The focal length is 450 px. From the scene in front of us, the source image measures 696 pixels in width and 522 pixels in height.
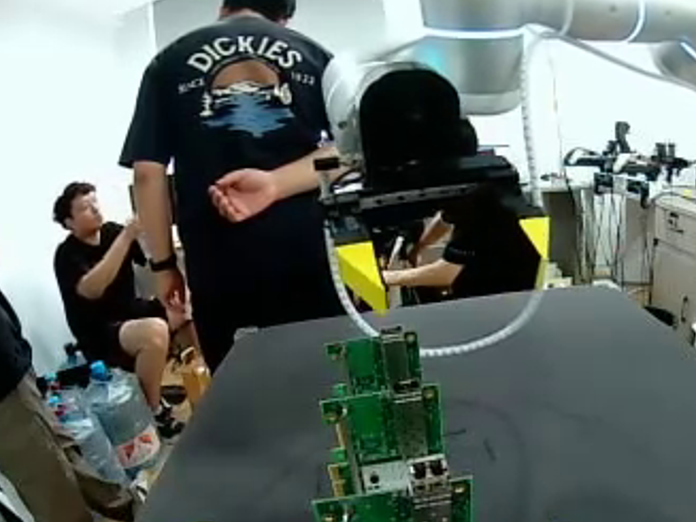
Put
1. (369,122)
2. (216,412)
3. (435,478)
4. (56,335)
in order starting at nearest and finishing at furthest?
(435,478)
(369,122)
(216,412)
(56,335)

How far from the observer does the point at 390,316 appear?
0.742m

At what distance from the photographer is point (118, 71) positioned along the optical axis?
2.997 meters

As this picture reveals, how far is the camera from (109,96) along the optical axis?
112.59 inches

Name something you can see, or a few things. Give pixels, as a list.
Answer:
- boards (399, 467)

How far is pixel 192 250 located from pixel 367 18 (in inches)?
99.11

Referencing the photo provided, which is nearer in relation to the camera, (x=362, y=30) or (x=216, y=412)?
(x=216, y=412)

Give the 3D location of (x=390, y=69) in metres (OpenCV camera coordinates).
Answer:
(0.025, -0.127, 0.273)

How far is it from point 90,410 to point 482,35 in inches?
67.82

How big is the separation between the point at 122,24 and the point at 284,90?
3.064 meters

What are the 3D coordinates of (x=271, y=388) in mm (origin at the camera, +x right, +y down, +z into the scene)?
(-103, 166, 570)

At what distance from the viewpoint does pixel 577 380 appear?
0.457 m

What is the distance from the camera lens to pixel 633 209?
84.56 inches

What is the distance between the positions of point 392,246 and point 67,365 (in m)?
1.607

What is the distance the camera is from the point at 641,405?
15.08 inches

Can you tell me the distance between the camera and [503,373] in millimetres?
499

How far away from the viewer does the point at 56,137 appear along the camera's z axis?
2.260 meters

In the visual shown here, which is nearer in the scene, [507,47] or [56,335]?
[507,47]
